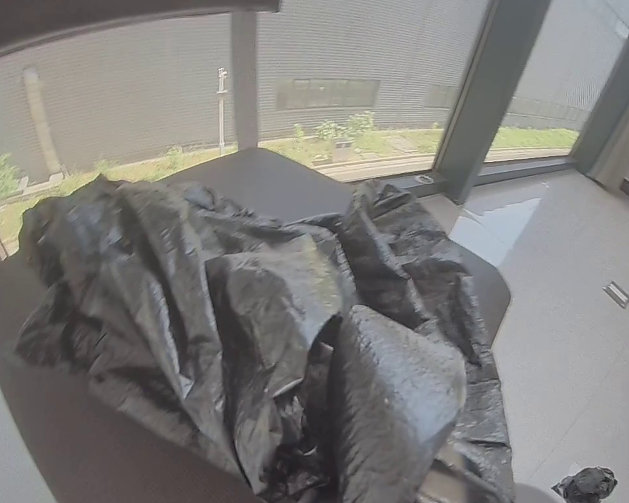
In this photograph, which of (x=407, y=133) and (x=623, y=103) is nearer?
(x=407, y=133)

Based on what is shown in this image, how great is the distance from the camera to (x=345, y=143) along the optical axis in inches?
40.29

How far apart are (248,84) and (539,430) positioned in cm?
88.2

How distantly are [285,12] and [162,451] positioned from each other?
2.745 ft

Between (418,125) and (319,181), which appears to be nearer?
(319,181)

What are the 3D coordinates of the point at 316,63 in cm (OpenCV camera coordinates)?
(-0.1, -47.8, 80.4)

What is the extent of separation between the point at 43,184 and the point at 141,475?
2.463ft

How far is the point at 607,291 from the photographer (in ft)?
3.292

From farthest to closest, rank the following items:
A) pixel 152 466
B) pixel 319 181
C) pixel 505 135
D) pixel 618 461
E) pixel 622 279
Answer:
pixel 505 135, pixel 622 279, pixel 618 461, pixel 319 181, pixel 152 466

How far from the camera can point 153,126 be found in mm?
701

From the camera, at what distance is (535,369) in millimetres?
729

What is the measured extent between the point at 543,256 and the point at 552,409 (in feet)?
2.160

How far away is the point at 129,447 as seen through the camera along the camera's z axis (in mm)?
155

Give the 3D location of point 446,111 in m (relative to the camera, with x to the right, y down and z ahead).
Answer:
(0.475, -0.523, 1.142)

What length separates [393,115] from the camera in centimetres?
104.2

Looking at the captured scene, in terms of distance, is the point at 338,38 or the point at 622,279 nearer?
the point at 338,38

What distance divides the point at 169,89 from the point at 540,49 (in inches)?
55.95

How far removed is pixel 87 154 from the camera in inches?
25.73

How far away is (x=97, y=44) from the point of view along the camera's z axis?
53.3 centimetres

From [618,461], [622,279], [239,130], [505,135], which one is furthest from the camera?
[505,135]

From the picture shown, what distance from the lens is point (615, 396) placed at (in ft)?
2.201

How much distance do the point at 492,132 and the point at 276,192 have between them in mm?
1028

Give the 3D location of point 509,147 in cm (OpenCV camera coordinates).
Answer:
(95.4, -53.3, 149.3)
